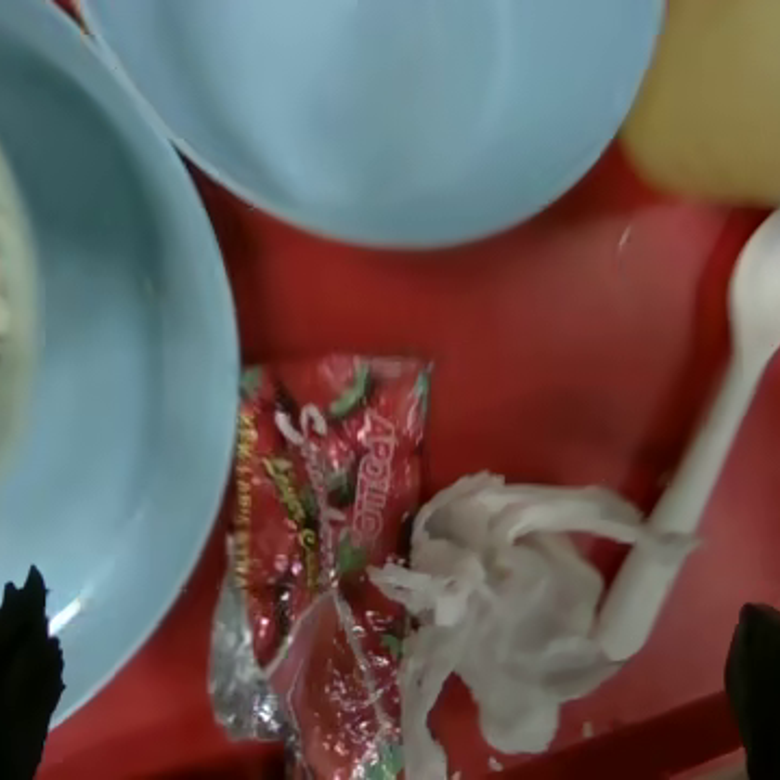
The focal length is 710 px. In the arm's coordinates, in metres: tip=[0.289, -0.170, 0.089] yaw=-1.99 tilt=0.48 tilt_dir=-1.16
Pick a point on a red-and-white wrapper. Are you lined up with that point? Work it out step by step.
Red-and-white wrapper: at (330, 568)
Spot straight below the gripper: (276, 495)
Gap right in the picture ≈ 0.014 m
Gap up in the picture ≈ -0.022 m
Picture right, in the arm's axes = (cos(yaw), sin(yaw)) = (cos(-1.99), sin(-1.99)) = (-0.407, -0.913)
Picture up, in the arm's axes = (-sin(yaw), cos(yaw)) = (0.913, -0.407)
Move = gap right × picture right + gap up × picture up = 0.014 × (-0.407, -0.913) + (-0.022) × (0.913, -0.407) = (-0.026, -0.004) m
Goal = tip + move = (0.289, -0.170) + (-0.026, -0.004) = (0.263, -0.174) m
Length of the move = √((-0.026)² + (-0.004)²) = 0.026 m
Lined up (within 0.02 m)? 0.026 ≥ 0.02, so no
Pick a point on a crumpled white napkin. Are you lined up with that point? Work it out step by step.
Crumpled white napkin: at (512, 590)
Spot straight below the gripper: (276, 495)
Gap right in the picture ≈ 0.067 m
Gap up in the picture ≈ -0.034 m
Picture right, in the arm's axes = (cos(yaw), sin(yaw)) = (cos(-1.99), sin(-1.99)) = (-0.407, -0.913)
Picture up, in the arm's axes = (-sin(yaw), cos(yaw)) = (0.913, -0.407)
Move = gap right × picture right + gap up × picture up = 0.067 × (-0.407, -0.913) + (-0.034) × (0.913, -0.407) = (-0.058, -0.047) m
Goal = tip + move = (0.289, -0.170) + (-0.058, -0.047) = (0.231, -0.217) m
Length of the move = √((-0.058)² + (-0.047)²) = 0.075 m
Lined up (within 0.02 m)? 0.075 ≥ 0.02, so no
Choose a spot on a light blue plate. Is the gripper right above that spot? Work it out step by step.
Light blue plate: at (144, 434)
Spot straight below the gripper: (276, 495)
Gap right in the picture ≈ -0.031 m
Gap up in the picture ≈ 0.015 m
Picture right, in the arm's axes = (cos(yaw), sin(yaw)) = (cos(-1.99), sin(-1.99)) = (-0.407, -0.913)
Picture up, in the arm's axes = (-sin(yaw), cos(yaw)) = (0.913, -0.407)
Move = gap right × picture right + gap up × picture up = -0.031 × (-0.407, -0.913) + 0.015 × (0.913, -0.407) = (0.026, 0.022) m
Goal = tip + move = (0.289, -0.170) + (0.026, 0.022) = (0.315, -0.148) m
Length of the move = √(0.026² + 0.022²) = 0.034 m
Lined up (within 0.02 m)? 0.034 ≥ 0.02, so no
